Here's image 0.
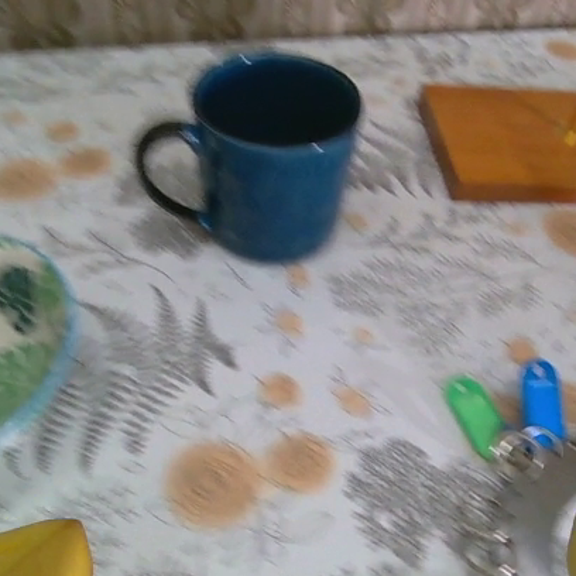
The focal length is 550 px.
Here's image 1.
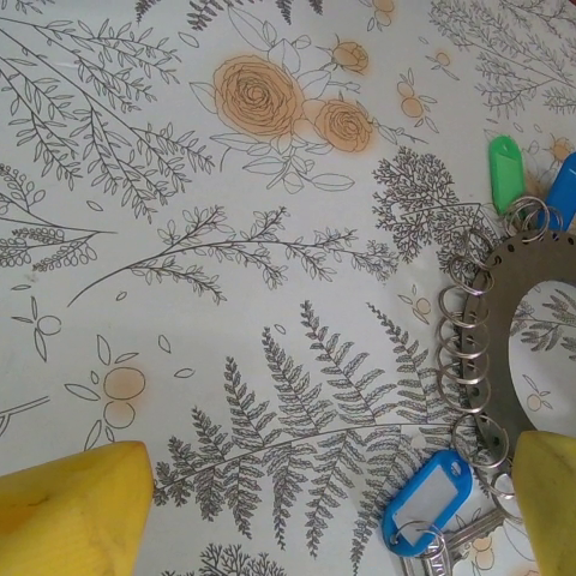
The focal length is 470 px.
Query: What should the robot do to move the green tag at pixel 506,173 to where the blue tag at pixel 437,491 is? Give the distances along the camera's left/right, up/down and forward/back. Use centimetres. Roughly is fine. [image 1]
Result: 5cm to the left, then 14cm down, then 6cm back
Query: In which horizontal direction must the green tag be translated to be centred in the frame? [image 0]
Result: left
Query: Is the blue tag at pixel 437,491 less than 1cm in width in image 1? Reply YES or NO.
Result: NO
